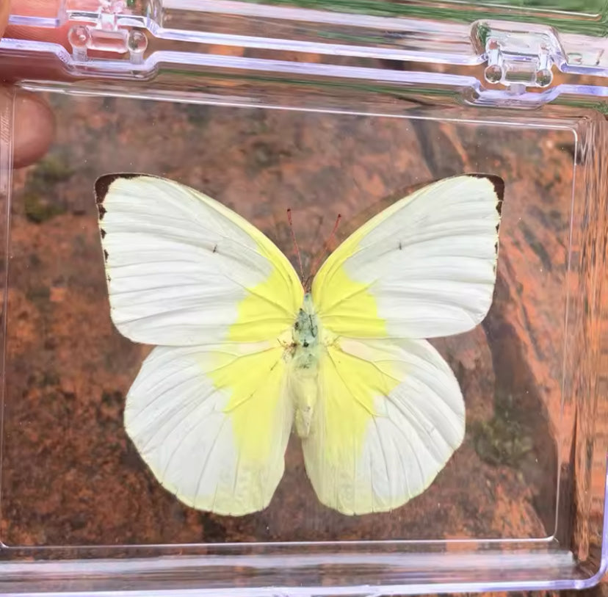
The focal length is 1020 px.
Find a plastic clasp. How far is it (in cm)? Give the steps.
Pixel: (517, 53)
Edge pixels: (472, 38), (558, 64)
Span in pixels = sqrt((558 - 472)**2 + (64 - 38)**2) = 90 px
Actual span ~ 1.5 cm
Depth = focal length * actual span / span in pixels = 1020 * 1.5 / 90 = 17.0 cm
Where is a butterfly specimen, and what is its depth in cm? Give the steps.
Pixel: (295, 342)
Edge pixels: (122, 333), (486, 313)
Span in pixels = sqrt((486 - 122)**2 + (333 - 313)**2) = 365 px
Actual span ~ 5.6 cm
Depth = focal length * actual span / span in pixels = 1020 * 5.6 / 365 = 15.6 cm
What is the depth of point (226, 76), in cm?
17.3
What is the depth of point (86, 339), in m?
0.179
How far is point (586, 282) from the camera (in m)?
0.191
